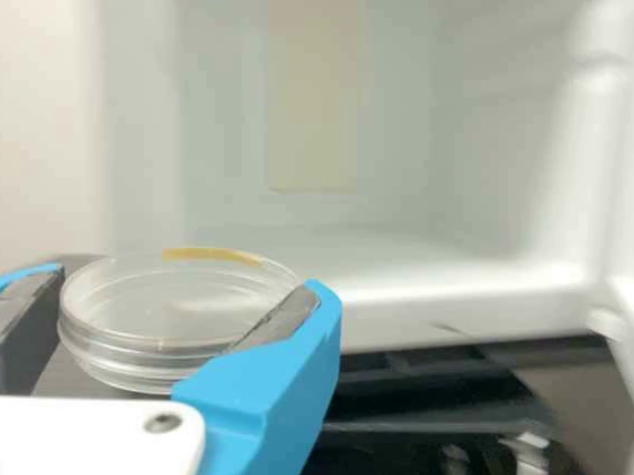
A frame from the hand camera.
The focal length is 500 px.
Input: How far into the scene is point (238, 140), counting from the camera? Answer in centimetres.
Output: 54.3 cm
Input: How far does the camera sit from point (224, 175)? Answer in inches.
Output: 21.6 in
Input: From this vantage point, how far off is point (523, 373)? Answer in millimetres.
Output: 314 mm
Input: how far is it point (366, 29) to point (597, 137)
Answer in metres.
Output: 0.285 m
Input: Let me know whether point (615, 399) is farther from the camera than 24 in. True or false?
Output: False
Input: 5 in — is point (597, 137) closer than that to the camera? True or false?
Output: False
